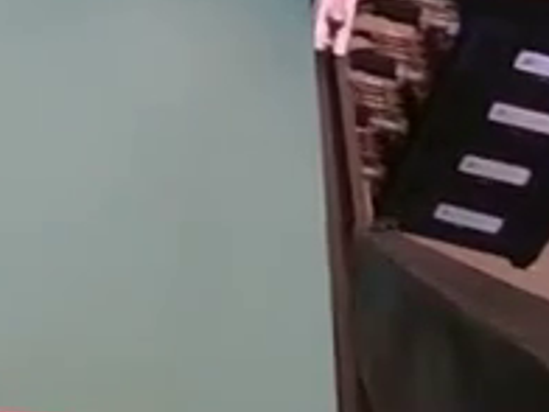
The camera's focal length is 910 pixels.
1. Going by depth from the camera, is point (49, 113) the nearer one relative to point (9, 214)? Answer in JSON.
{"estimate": false}
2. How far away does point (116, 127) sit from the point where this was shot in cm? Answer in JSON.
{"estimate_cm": 38.6}
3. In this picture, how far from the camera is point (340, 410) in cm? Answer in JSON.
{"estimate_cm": 30.9}
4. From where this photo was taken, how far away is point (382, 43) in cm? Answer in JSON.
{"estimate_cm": 63.6}
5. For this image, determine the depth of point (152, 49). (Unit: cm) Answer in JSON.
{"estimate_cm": 44.4}
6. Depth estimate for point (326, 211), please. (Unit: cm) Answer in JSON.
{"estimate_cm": 39.0}
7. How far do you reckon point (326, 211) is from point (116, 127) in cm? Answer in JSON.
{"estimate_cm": 9.4}
